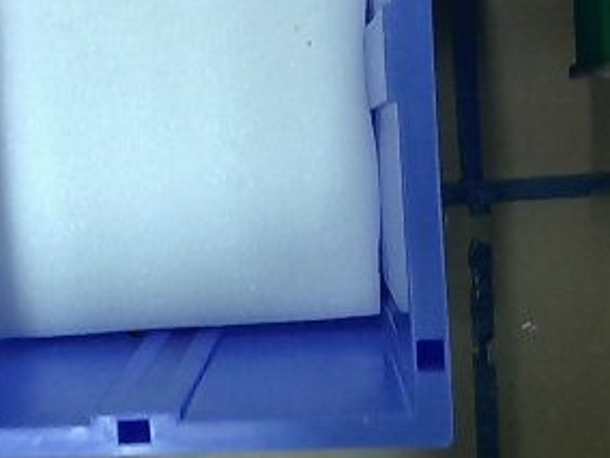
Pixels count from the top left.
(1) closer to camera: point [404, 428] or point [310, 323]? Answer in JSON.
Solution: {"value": "point [404, 428]"}
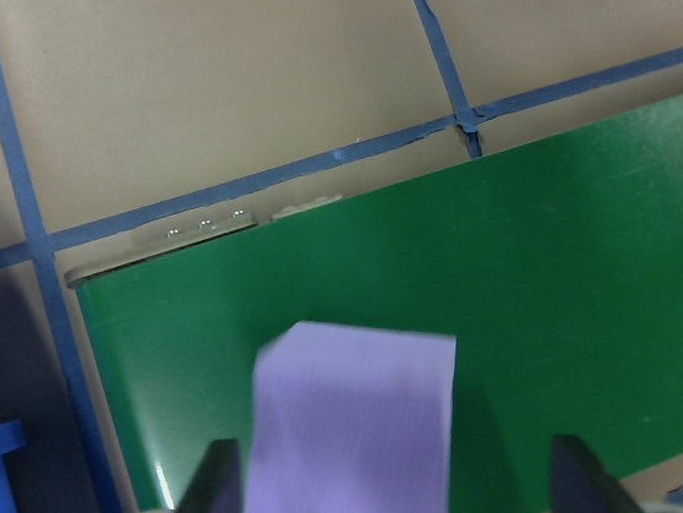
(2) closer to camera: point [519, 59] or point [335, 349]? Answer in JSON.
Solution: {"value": "point [335, 349]"}
